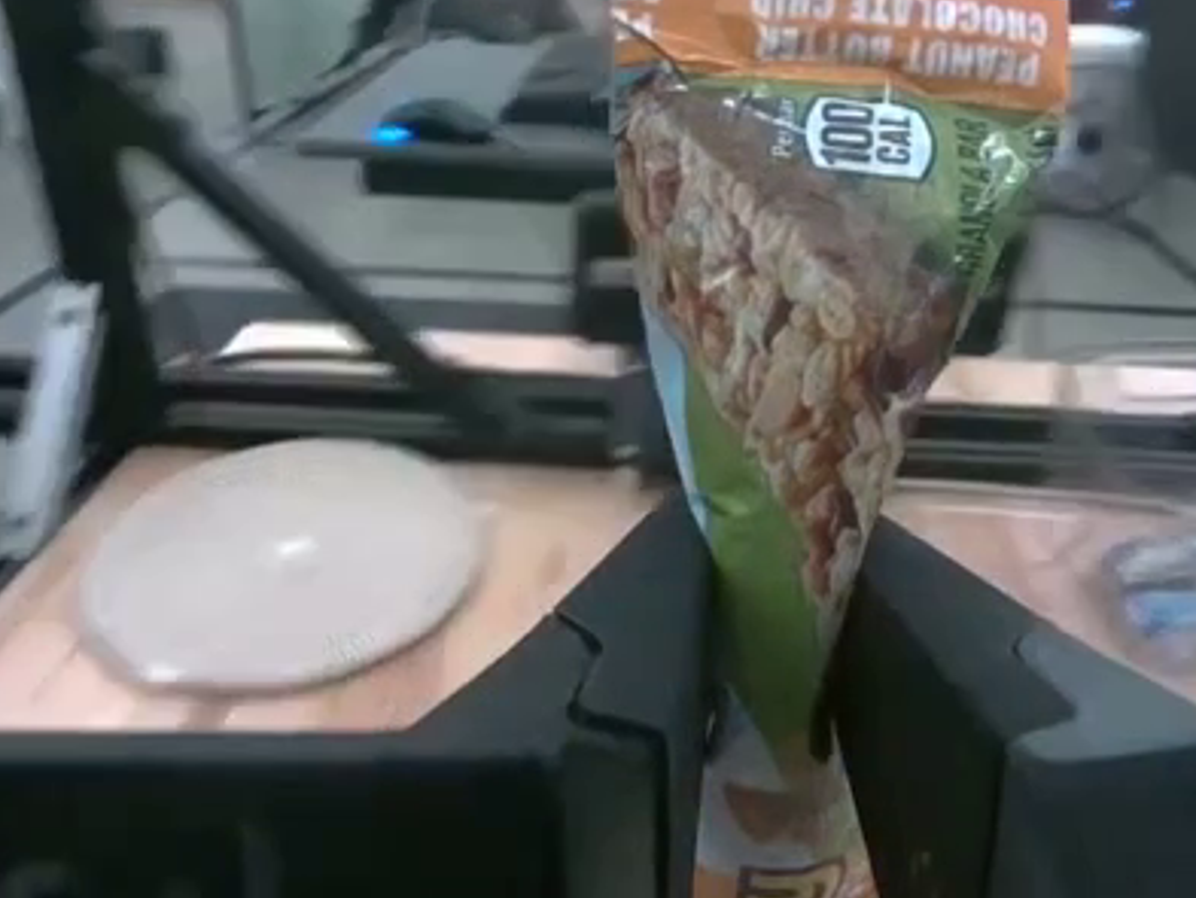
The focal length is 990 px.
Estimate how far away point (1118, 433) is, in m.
0.649
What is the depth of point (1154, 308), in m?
3.008
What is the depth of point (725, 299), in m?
0.084
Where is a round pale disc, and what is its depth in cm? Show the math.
Location: (287, 564)
Edge pixels: (89, 566), (479, 566)
Apparent size = 479 - 89 = 390 px
Physical size: about 19.5 cm
Depth = focal length * physical size / apparent size = 990 * 19.5 / 390 = 49.5 cm
